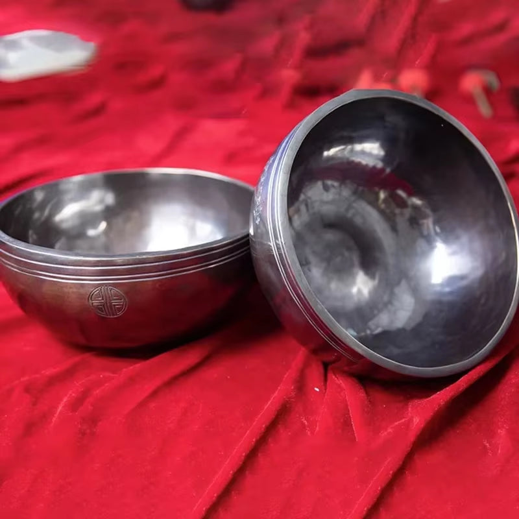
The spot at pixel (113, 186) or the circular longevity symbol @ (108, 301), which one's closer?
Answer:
The closer one is the circular longevity symbol @ (108, 301).
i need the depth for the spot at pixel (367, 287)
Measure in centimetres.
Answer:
Approximately 77.1 centimetres.
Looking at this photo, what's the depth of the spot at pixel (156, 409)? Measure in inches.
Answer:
Its depth is about 26.3 inches.
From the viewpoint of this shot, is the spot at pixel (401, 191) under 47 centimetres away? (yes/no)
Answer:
No.
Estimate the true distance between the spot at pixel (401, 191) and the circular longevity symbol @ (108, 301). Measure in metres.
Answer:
0.273 metres or so.
